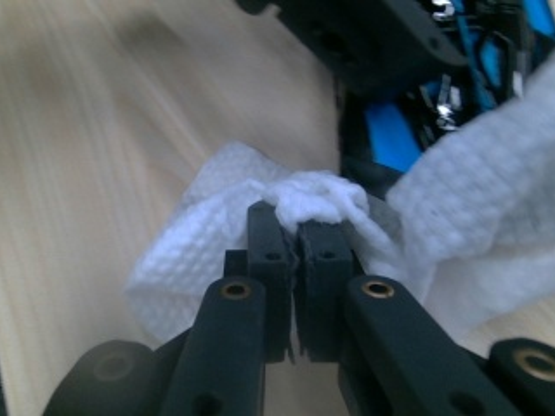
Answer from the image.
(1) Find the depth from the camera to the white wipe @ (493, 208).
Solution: The white wipe @ (493, 208) is at a depth of 0.072 m.
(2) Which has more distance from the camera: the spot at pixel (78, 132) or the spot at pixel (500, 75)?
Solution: Of the spot at pixel (500, 75) and the spot at pixel (78, 132), the one farther from the camera is the spot at pixel (78, 132).
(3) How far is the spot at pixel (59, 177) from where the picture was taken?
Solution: The z-distance from the camera to the spot at pixel (59, 177) is 0.140 m.
